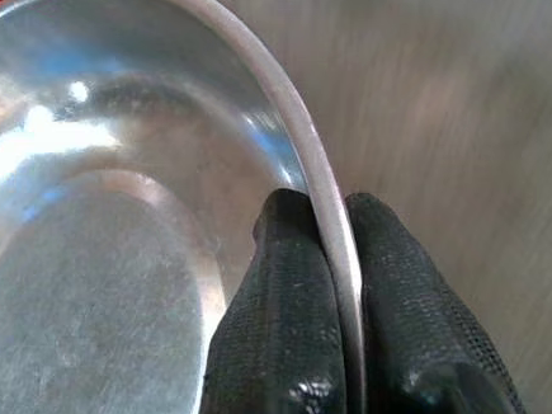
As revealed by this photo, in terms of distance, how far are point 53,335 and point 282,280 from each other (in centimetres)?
10.5

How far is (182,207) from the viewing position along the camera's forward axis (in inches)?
5.43

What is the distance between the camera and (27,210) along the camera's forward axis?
0.168 m

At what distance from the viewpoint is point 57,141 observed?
162mm

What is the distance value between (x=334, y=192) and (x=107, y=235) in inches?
3.66

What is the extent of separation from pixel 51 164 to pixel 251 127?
78mm

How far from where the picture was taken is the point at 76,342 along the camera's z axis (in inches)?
5.61

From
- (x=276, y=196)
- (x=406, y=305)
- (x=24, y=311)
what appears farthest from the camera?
(x=24, y=311)

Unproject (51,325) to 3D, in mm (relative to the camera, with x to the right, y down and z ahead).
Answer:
(-64, 34, 149)

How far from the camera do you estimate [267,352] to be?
0.198 ft

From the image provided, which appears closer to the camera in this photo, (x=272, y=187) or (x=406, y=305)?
(x=406, y=305)

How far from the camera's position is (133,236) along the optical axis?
5.66 inches

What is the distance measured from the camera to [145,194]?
5.77 inches

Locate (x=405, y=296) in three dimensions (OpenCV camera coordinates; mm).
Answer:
(16, 11, 66)

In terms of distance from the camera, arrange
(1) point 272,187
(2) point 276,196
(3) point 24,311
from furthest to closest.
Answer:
(3) point 24,311 → (1) point 272,187 → (2) point 276,196

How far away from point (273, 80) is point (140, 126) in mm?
74

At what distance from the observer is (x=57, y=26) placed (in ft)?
0.443

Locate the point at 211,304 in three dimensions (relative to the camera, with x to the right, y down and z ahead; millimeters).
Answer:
(-16, 23, 126)

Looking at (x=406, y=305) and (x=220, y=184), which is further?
(x=220, y=184)

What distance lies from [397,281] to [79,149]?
4.87 inches

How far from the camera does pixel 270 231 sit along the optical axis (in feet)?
0.256

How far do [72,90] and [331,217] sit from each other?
112mm

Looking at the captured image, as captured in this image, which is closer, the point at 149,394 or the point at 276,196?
the point at 276,196
